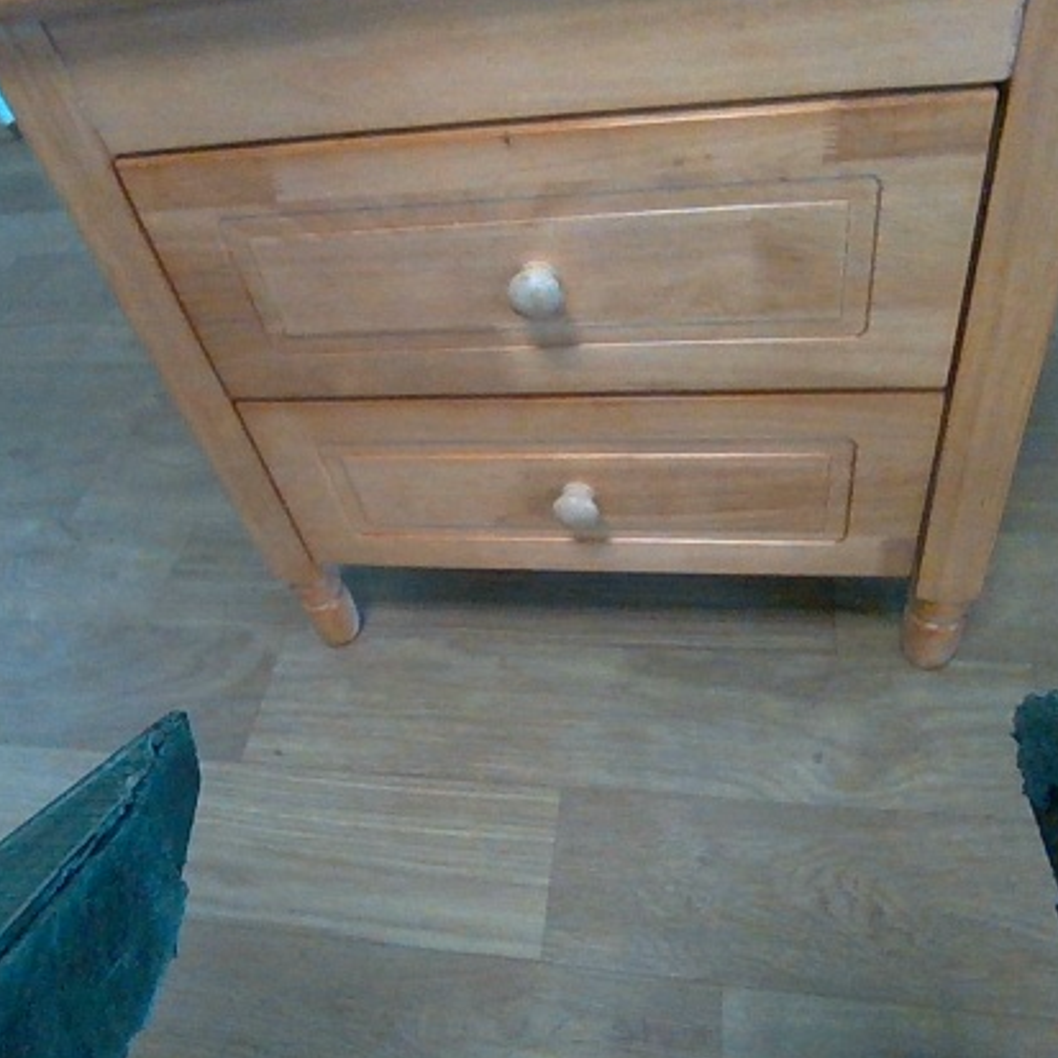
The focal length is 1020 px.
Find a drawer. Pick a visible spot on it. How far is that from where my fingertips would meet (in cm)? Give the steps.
Where the fingertips would meet: at (589, 738), depth ≈ 10.0 cm
Drawer: at (716, 482), depth ≈ 55.0 cm
Ahead = object depth − fingertip depth = 55.0 − 10.0 = 45.0 cm
Right of the fingertips ≈ 10.4 cm
Down from the fingertips ≈ -3.7 cm
Straight-line distance = √(ahead² + right² + down²) = √(45.0² + 10.4² + (-3.7)²) = 46.3 cm
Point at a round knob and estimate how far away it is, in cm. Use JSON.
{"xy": [534, 293], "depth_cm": 45.0}
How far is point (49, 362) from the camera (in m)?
1.08
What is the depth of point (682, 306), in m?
0.47
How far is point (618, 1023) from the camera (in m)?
0.55
